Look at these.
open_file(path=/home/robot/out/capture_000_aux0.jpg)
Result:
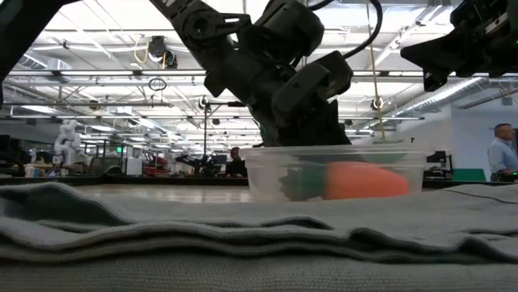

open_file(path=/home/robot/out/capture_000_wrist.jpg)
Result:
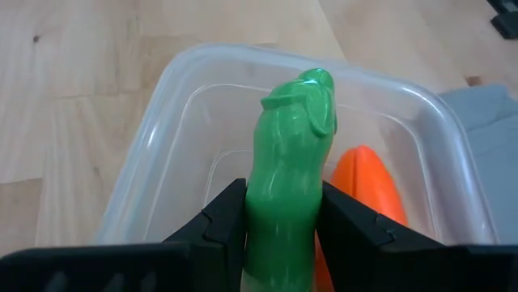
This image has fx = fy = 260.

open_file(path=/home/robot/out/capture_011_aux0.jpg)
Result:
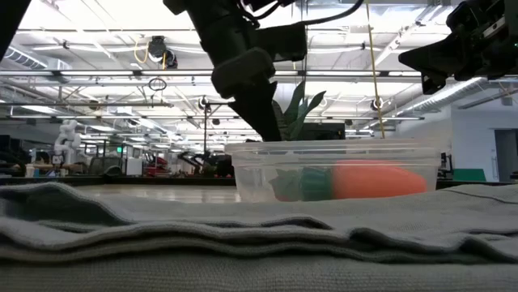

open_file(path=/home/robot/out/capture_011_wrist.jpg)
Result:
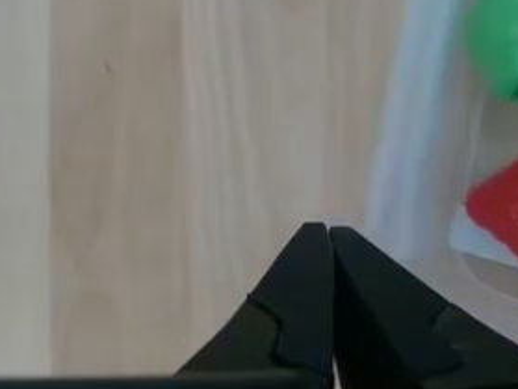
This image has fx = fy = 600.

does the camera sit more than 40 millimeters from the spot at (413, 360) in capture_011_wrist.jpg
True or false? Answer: true
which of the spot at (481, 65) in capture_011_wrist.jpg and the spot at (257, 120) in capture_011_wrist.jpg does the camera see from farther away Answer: the spot at (257, 120) in capture_011_wrist.jpg
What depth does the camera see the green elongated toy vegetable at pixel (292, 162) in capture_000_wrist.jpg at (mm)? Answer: about 83 millimeters
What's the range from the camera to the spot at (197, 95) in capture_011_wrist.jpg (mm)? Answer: about 184 millimeters
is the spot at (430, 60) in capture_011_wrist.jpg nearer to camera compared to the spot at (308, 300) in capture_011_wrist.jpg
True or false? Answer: false
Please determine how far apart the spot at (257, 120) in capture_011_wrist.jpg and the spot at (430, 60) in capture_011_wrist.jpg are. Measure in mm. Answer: about 53 millimeters
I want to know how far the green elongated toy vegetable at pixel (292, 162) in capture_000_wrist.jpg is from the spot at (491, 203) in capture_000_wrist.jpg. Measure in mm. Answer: about 130 millimeters
